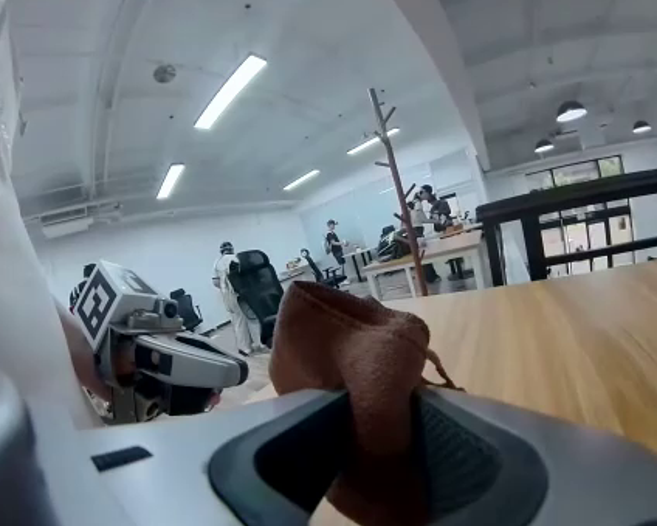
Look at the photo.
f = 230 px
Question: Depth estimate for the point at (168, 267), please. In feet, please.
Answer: 16.5

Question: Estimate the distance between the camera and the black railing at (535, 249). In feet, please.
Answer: 2.0

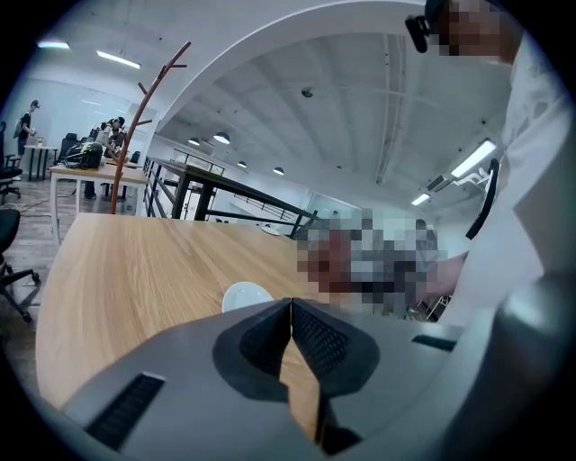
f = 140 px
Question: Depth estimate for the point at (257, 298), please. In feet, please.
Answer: 1.0

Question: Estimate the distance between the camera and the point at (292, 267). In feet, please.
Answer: 2.0

